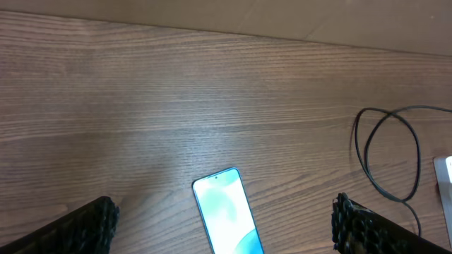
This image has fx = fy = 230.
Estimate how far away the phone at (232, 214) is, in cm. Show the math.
Physical size ≈ 7.3 cm
Edges: (204, 223), (250, 209)
Size in pixels = √((250 - 204)² + (223 - 209)²) = 48 px
Distance from the camera = focal length × physical size / size in pixels = 230 × 7.3 / 48 = 35.0 cm
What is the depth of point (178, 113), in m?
0.353
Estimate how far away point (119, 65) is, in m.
0.334
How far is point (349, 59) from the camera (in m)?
0.487
